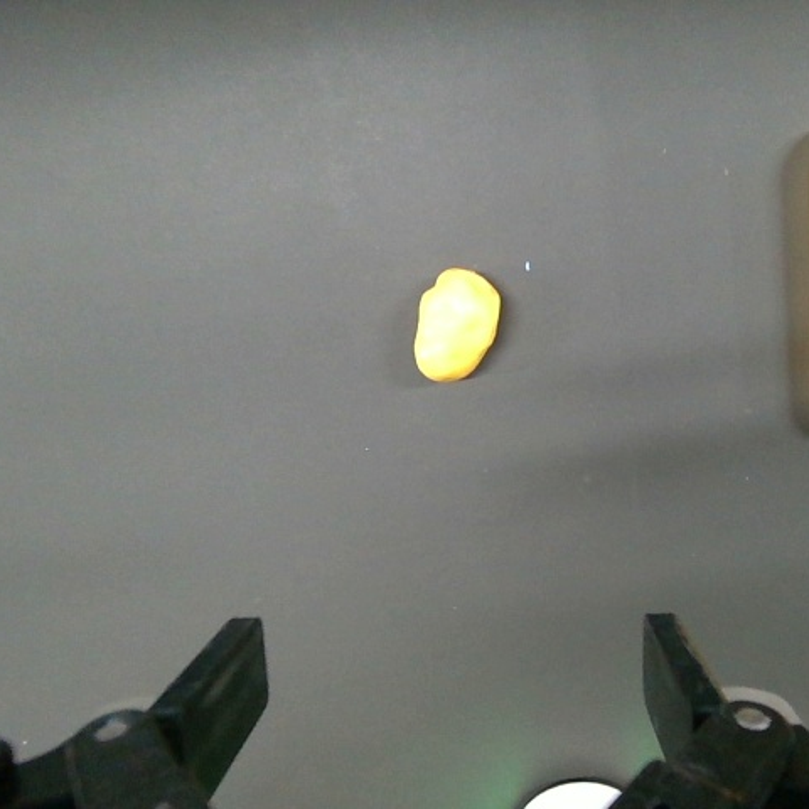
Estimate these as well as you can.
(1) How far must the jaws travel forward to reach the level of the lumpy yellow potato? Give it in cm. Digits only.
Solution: 36.7
